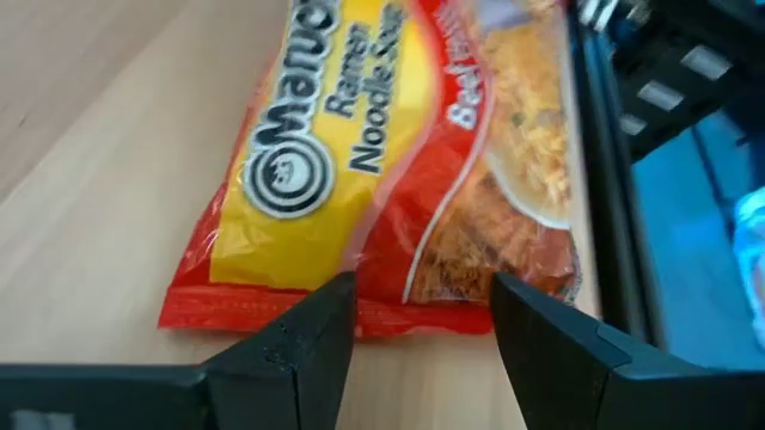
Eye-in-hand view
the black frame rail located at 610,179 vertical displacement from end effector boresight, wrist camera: 0.9 cm up.
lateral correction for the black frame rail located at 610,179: 9.9 cm to the right.
